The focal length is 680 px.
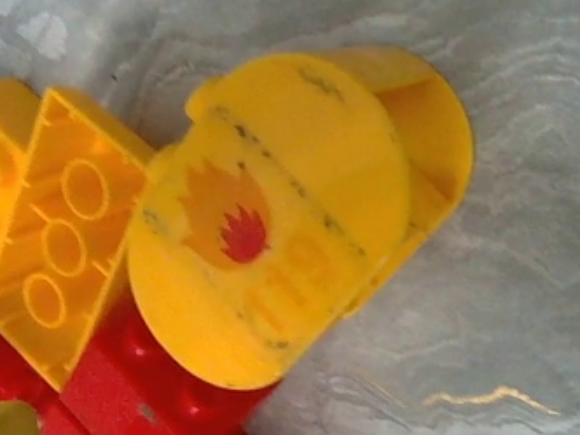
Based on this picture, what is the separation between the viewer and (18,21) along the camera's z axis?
171mm

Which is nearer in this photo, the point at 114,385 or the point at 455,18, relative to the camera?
the point at 455,18

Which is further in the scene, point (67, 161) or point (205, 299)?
point (67, 161)

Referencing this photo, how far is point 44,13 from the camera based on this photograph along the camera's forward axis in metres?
0.166

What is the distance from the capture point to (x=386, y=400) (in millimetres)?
143

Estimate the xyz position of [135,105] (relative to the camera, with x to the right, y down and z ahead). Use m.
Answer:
(-0.036, -0.026, 0.158)

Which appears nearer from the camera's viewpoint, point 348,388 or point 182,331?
point 182,331

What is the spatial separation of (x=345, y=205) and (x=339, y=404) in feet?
0.214

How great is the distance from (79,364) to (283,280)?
0.056 m

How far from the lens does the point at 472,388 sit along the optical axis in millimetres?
132

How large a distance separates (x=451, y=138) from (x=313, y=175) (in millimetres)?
31

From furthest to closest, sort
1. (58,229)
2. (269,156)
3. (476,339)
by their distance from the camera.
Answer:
(58,229)
(476,339)
(269,156)

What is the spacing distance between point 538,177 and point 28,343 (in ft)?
0.391

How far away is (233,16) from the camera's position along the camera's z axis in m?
0.139

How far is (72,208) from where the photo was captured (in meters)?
0.151

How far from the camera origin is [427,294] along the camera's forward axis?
13.2cm

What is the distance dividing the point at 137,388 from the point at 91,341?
0.013 metres

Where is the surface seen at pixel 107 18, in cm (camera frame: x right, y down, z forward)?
(-4.2, -4.6, 15.6)

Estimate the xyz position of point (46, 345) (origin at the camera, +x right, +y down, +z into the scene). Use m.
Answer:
(-0.055, 0.029, 0.161)

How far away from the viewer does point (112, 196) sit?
140 mm

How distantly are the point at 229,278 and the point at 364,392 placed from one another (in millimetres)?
48

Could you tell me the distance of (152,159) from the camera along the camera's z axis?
0.123 metres

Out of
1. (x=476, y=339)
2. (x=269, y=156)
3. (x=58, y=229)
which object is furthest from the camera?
(x=58, y=229)
